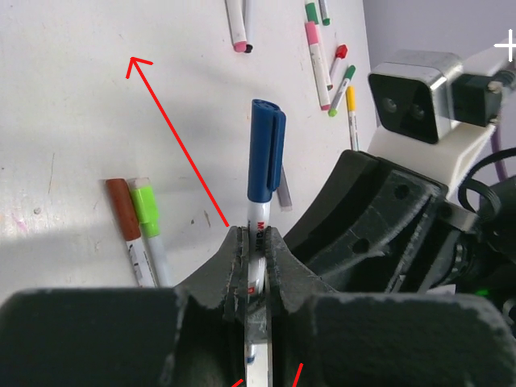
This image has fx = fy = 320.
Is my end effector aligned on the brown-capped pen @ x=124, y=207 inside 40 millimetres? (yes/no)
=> no
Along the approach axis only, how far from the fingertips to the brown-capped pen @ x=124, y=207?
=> about 41 millimetres
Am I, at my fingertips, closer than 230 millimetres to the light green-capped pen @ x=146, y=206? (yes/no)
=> yes
